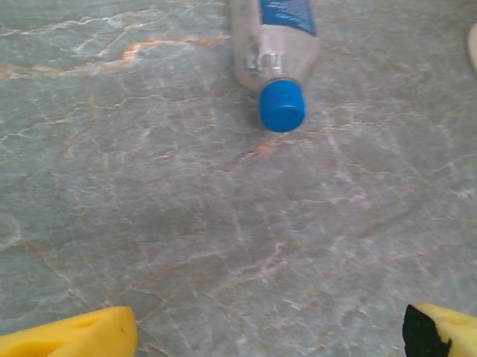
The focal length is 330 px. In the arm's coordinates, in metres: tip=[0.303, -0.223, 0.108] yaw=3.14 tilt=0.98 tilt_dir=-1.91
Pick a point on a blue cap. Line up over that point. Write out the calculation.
Blue cap: at (282, 108)
Where the gripper would land: (193, 338)
Error right in the image ≈ 0.034 m
Error up in the image ≈ 0.131 m
Image right, in the arm's axes = (cos(yaw), sin(yaw)) = (cos(3.14), sin(3.14)) = (-1.000, 0.002)
Image up, in the arm's axes = (-sin(yaw), cos(yaw)) = (-0.002, -1.000)
Move = error right * image right + error up * image up = 0.034 * (-1.000, 0.002) + 0.131 * (-0.002, -1.000) = (-0.034, -0.131) m
New position = tip + move = (0.303, -0.223) + (-0.034, -0.131) = (0.269, -0.354) m
Distance to move = sqrt((-0.034)^2 + (-0.131)^2) = 0.135 m
Lined up before the move (within 0.02 m)? 0.135 >= 0.02, so no
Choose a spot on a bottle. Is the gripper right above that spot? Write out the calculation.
Bottle: at (276, 41)
Where the gripper would land: (193, 338)
Error right in the image ≈ 0.025 m
Error up in the image ≈ 0.173 m
Image right, in the arm's axes = (cos(yaw), sin(yaw)) = (cos(3.14), sin(3.14)) = (-1.000, 0.002)
Image up, in the arm's axes = (-sin(yaw), cos(yaw)) = (-0.002, -1.000)
Move = error right * image right + error up * image up = 0.025 * (-1.000, 0.002) + 0.173 * (-0.002, -1.000) = (-0.025, -0.173) m
New position = tip + move = (0.303, -0.223) + (-0.025, -0.173) = (0.278, -0.396) m
Distance to move = sqrt((-0.025)^2 + (-0.173)^2) = 0.175 m
Lined up (within 0.02 m)? 0.175 >= 0.02, so no
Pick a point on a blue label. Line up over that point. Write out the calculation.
Blue label: at (285, 12)
Where the gripper would land: (193, 338)
Error right in the image ≈ 0.030 m
Error up in the image ≈ 0.196 m
Image right, in the arm's axes = (cos(yaw), sin(yaw)) = (cos(3.14), sin(3.14)) = (-1.000, 0.002)
Image up, in the arm's axes = (-sin(yaw), cos(yaw)) = (-0.002, -1.000)
Move = error right * image right + error up * image up = 0.030 * (-1.000, 0.002) + 0.196 * (-0.002, -1.000) = (-0.030, -0.196) m
New position = tip + move = (0.303, -0.223) + (-0.030, -0.196) = (0.273, -0.419) m
Distance to move = sqrt((-0.030)^2 + (-0.196)^2) = 0.198 m
Lined up before the move (within 0.02 m)? 0.198 >= 0.02, so no
